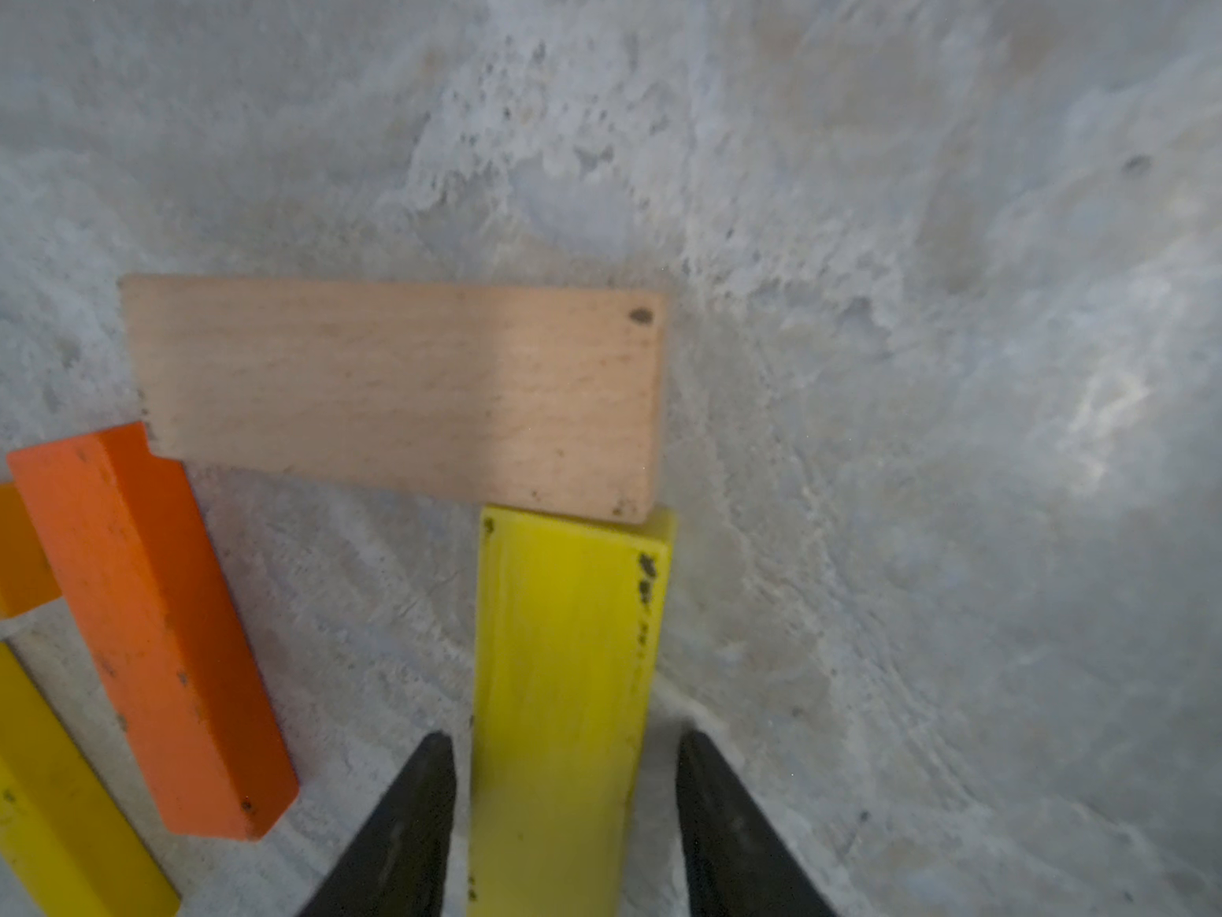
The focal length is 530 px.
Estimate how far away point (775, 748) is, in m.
0.093
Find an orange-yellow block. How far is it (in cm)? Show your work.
Location: (109, 498)
Edge pixels: (82, 436), (255, 838)
Size in the image = √((255 − 82)² + (838 − 436)²) = 438 px
Actual size ≈ 8.7 cm
Distance = focal length × actual size ÷ size in the image = 530 × 8.7 ÷ 438 = 10.5 cm
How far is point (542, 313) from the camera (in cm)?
6.8
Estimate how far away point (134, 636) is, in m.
0.109
